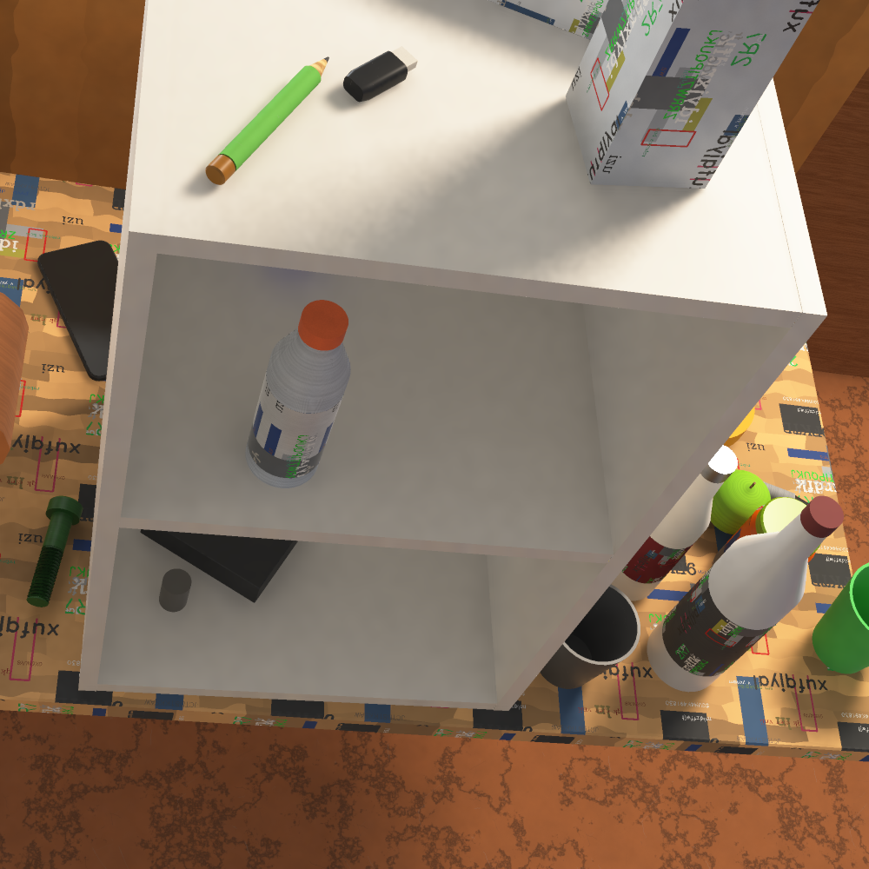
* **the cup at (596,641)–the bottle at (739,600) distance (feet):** 0.6
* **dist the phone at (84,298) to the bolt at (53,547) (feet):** 1.0
